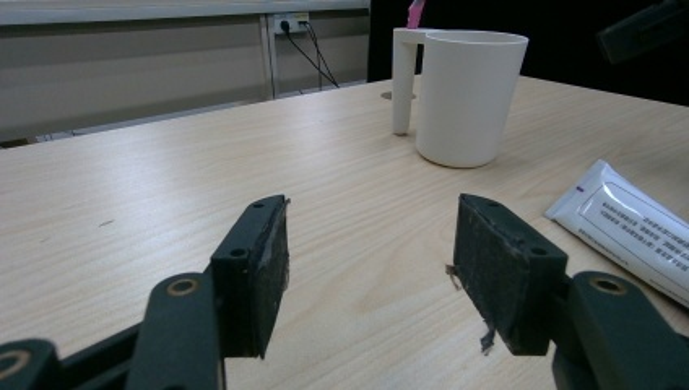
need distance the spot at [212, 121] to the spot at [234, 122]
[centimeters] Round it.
The distance is about 3 centimeters.

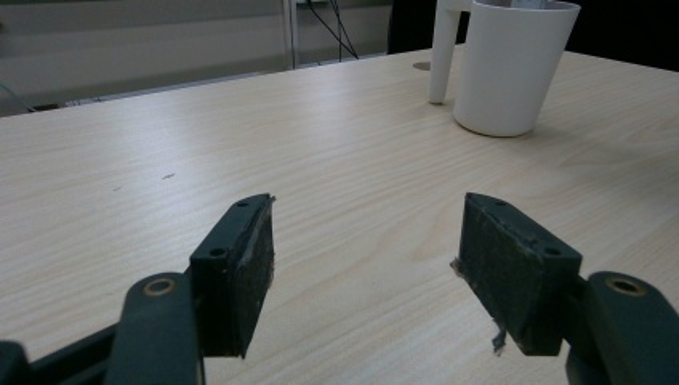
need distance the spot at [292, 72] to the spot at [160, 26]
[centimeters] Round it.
The distance is about 109 centimeters.

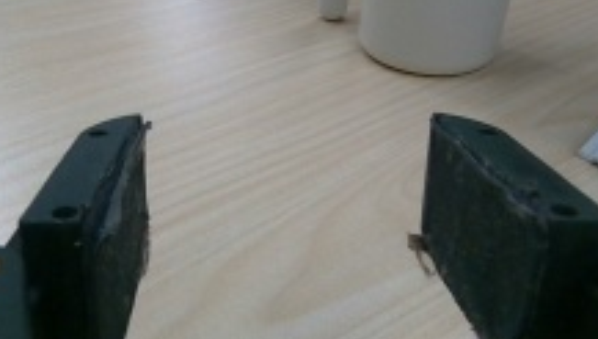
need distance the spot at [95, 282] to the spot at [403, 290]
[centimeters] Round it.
The distance is about 12 centimeters.

